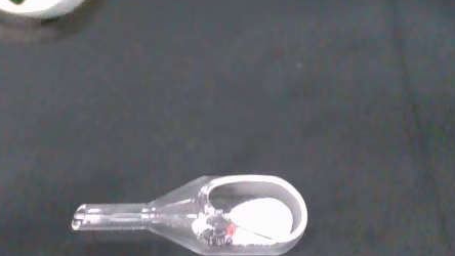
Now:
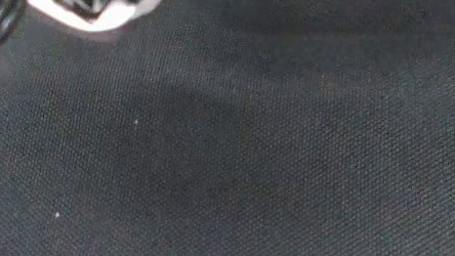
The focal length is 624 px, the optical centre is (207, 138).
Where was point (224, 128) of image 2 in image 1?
out of view
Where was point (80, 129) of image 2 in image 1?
out of view
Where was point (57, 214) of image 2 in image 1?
out of view
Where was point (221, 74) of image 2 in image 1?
out of view
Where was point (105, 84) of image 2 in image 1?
out of view
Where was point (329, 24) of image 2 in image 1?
out of view
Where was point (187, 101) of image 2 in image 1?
out of view
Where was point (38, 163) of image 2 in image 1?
out of view
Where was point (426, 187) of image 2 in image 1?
out of view
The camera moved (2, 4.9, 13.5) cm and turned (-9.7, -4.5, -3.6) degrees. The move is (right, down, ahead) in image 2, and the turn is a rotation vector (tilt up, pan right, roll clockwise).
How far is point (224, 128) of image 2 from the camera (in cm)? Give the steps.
In image 1: out of view, so can't triangulate
Depth by eye: about 13.2 cm
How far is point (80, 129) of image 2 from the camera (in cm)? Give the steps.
In image 1: out of view, so can't triangulate
Depth by eye: about 13.5 cm
